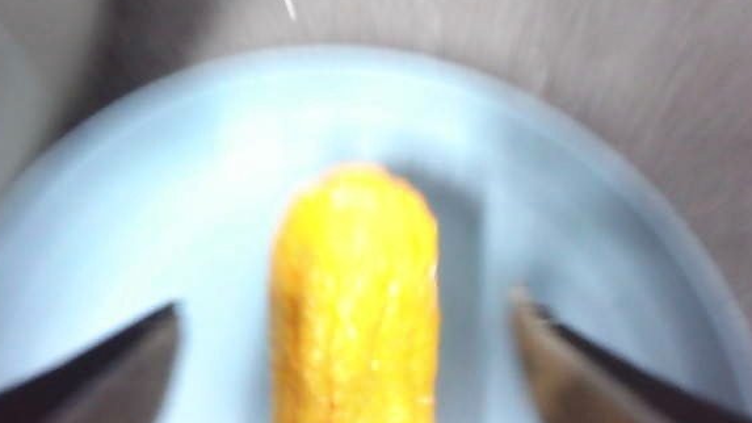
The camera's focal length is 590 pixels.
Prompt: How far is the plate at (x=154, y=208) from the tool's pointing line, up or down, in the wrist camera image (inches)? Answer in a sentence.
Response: Offset is 0.4 in up.

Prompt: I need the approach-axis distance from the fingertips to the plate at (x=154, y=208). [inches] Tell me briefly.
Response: 1.5 in.

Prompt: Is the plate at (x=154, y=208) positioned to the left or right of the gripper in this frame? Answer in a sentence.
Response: For the plate at (x=154, y=208), it's left.

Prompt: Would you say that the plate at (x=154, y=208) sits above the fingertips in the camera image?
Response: Yes.

